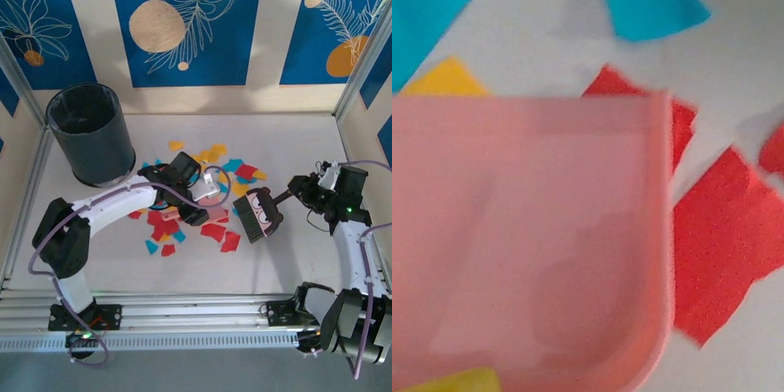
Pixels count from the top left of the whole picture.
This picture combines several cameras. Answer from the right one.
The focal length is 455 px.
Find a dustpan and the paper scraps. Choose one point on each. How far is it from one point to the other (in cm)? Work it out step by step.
Dustpan: at (489, 246), depth ≈ 18.9 cm
Paper scraps: at (731, 240), depth ≈ 19.5 cm
Gap across the image ≈ 10.2 cm
Depth gap = 19.5 - 18.9 = 0.6 cm
Straight-line distance = √(gap across the image² + depth gap²) = √(10.2² + 0.6²) = 10.2 cm
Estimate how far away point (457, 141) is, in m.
0.190
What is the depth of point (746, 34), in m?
0.201
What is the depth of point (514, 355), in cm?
18.7
